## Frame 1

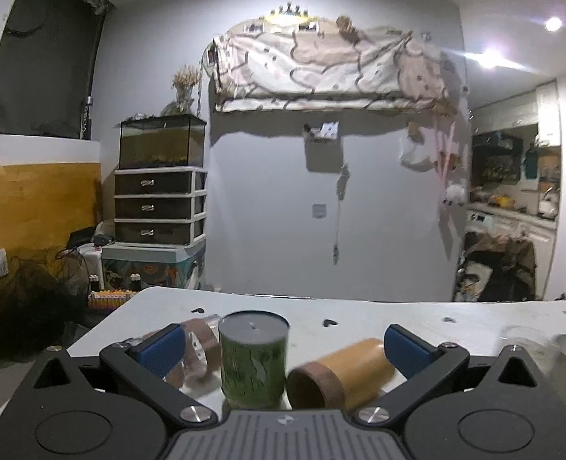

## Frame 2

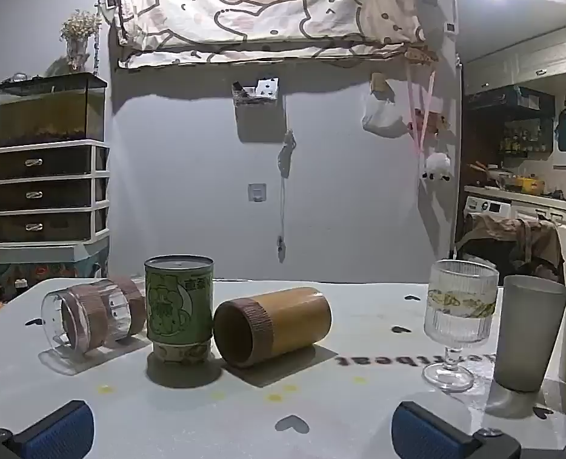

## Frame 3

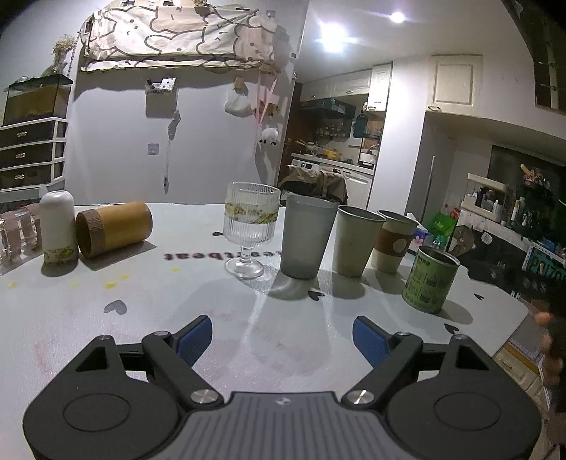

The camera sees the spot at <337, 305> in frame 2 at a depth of 0.683 metres.
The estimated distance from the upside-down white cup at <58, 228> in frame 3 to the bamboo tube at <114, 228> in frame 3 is 0.089 metres.
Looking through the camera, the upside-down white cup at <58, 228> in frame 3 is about 0.269 metres away.
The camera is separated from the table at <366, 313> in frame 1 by 0.564 metres.
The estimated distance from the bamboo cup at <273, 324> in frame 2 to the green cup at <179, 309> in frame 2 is 0.096 metres.
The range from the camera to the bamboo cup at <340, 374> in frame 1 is 0.277 metres.
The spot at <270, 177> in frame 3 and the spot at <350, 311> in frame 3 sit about 1.170 metres from each other.
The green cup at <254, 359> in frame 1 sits 0.267 metres from the camera.
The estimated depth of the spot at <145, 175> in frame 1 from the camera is 1.003 metres.
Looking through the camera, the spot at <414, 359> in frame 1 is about 0.105 metres away.
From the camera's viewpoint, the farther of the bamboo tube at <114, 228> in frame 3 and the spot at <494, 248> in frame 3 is the spot at <494, 248> in frame 3.
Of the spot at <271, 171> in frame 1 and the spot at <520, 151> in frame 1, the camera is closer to the spot at <271, 171> in frame 1.
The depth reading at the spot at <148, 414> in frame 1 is 0.053 metres.
